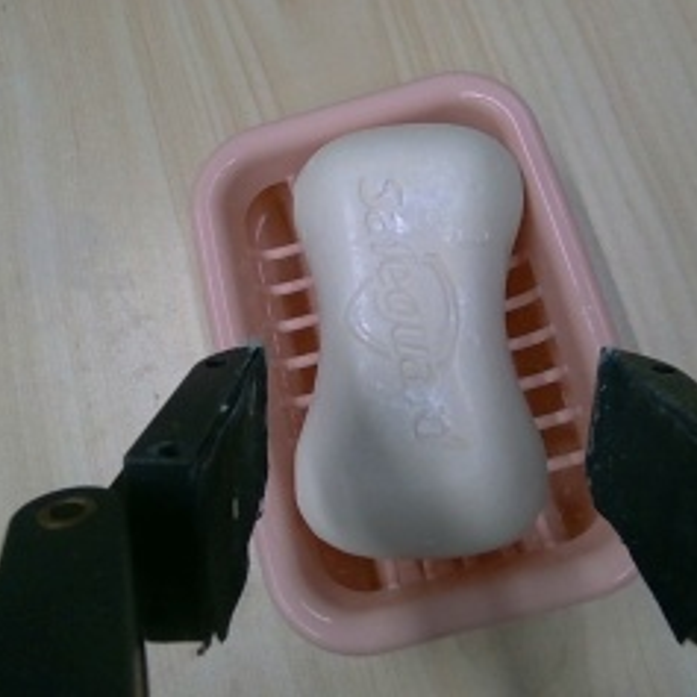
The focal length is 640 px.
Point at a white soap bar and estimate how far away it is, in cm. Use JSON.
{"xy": [422, 451], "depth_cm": 11.7}
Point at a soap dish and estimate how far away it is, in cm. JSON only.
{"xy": [366, 604], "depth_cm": 13.1}
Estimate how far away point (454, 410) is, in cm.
11.8
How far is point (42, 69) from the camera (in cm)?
20.6
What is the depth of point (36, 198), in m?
0.196
